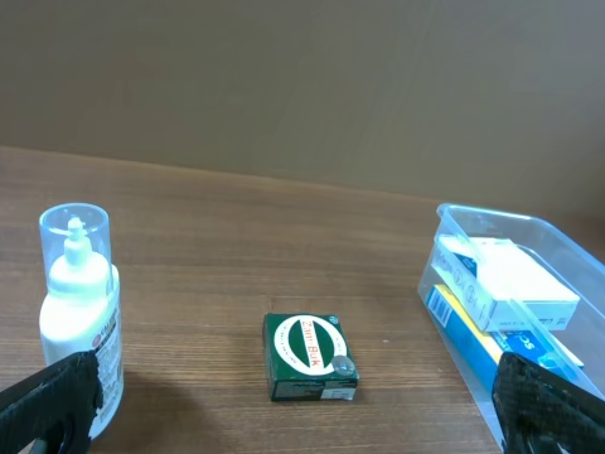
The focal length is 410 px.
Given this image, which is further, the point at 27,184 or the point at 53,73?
the point at 53,73

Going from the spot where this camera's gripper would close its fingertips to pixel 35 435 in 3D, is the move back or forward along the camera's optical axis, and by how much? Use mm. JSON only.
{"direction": "back", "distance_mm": 22}

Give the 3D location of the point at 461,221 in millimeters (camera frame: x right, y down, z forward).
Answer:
(158, -6, 407)

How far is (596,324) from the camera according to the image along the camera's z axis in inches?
13.98

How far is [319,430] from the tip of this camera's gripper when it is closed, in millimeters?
206

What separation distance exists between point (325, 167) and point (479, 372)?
38.4cm

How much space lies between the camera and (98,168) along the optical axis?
54.4 centimetres

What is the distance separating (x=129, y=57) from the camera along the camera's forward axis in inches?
20.27

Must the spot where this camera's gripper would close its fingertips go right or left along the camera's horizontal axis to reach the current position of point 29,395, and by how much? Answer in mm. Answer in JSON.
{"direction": "left", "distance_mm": 47}

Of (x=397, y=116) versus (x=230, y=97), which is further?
(x=397, y=116)

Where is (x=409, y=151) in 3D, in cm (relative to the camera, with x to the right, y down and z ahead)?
(16.8, -11.8, 64.5)

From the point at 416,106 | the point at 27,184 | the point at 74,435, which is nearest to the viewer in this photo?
the point at 74,435

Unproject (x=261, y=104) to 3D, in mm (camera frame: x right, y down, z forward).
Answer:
(-57, -172, 572)

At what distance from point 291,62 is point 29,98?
0.342m

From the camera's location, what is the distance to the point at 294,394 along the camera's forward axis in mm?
286

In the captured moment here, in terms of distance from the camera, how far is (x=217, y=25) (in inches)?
20.14

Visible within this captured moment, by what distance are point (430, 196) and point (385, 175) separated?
3.73 inches

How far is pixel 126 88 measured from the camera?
1.751 ft

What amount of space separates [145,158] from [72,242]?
426 millimetres

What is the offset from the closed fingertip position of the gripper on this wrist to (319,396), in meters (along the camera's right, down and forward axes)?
(0.013, 0.087, 0.197)

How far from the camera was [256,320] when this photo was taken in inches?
13.90

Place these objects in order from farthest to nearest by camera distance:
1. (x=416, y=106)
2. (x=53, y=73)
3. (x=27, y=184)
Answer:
(x=416, y=106) > (x=53, y=73) > (x=27, y=184)

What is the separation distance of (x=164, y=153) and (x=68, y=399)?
544 millimetres

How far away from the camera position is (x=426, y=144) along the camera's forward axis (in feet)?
2.108

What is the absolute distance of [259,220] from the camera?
0.508 meters

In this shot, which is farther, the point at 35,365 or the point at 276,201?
the point at 276,201

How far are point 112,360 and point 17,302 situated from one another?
0.496 feet
